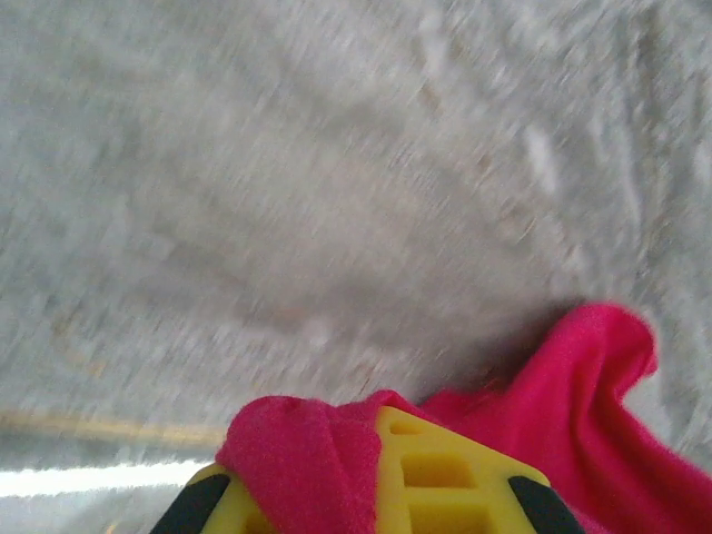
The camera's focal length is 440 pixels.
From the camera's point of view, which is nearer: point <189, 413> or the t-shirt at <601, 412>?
point <189, 413>
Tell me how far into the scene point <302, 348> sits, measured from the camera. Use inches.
roughly 5.2 in
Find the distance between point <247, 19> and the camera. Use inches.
roughly 4.1 in
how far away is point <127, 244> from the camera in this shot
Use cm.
roughly 10.1 cm
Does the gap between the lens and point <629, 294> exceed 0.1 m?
yes
